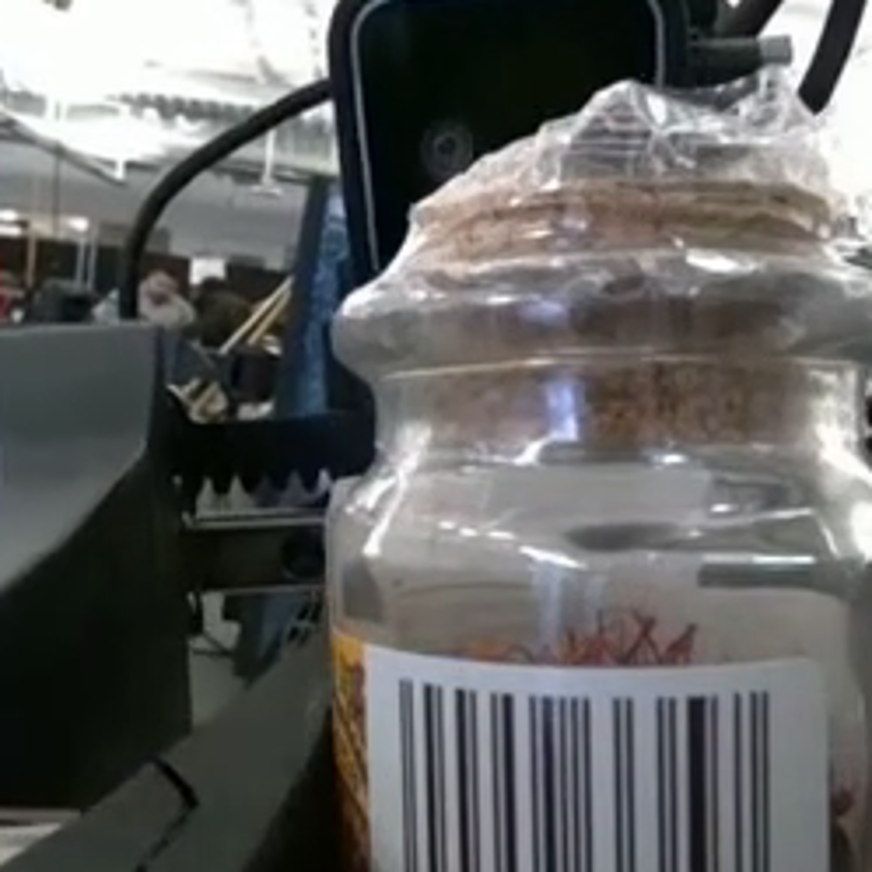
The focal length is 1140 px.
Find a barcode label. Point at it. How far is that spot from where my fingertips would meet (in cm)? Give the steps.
Where the fingertips would meet: pixel (587, 664), depth: about 11.0 cm
Barcode label: pixel (600, 803), depth: about 6.7 cm
Forward = object depth - fingertip depth = 6.7 - 11.0 = -4.3 cm
Right of the fingertips: about -0.3 cm
Down from the fingertips: about 0.1 cm
Distance = sqrt(forward^2 + right^2 + down^2) = sqrt((-4.3)^2 + (-0.3)^2 + 0.1^2) = 4.3 cm
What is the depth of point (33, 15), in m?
5.230
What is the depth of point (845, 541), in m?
0.071
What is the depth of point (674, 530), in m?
0.069
